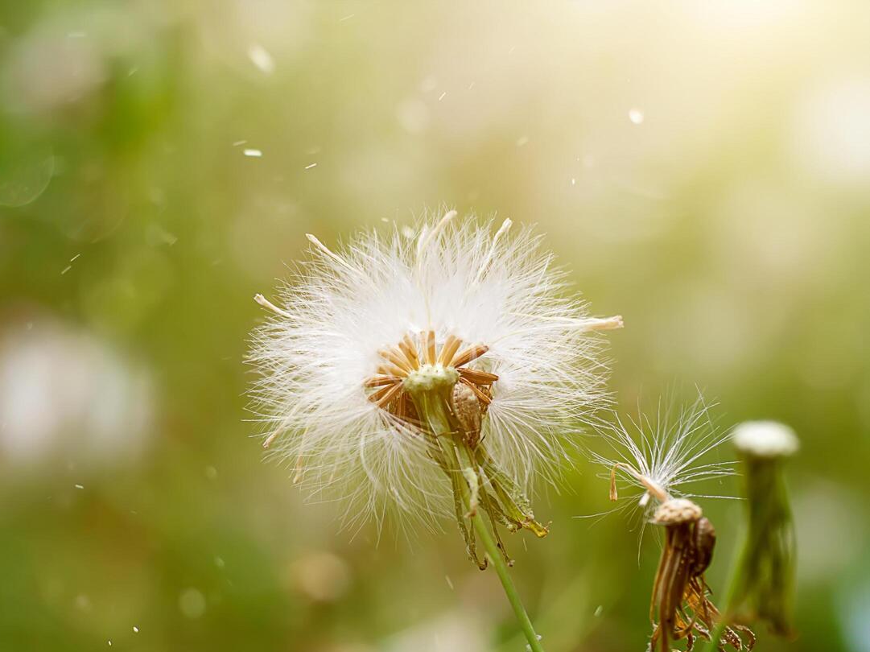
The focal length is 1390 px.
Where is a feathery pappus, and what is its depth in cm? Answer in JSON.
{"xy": [425, 350], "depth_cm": 8.8}
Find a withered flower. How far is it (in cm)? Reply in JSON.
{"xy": [682, 530], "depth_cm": 7.6}
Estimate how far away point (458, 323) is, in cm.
9.1
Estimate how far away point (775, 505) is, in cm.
6.9
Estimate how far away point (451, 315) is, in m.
0.091
